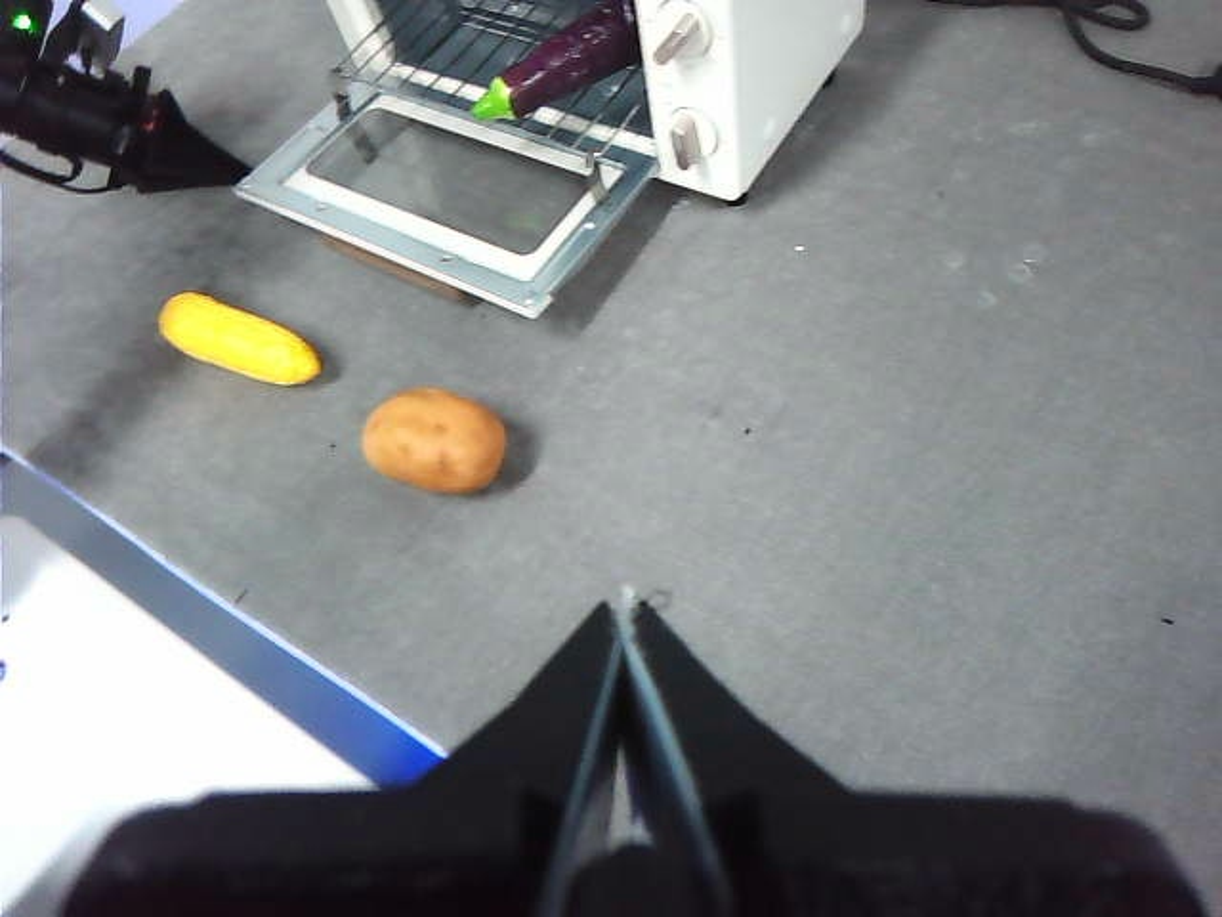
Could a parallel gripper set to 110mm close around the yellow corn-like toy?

Yes

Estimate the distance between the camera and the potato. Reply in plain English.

509mm, roughly.

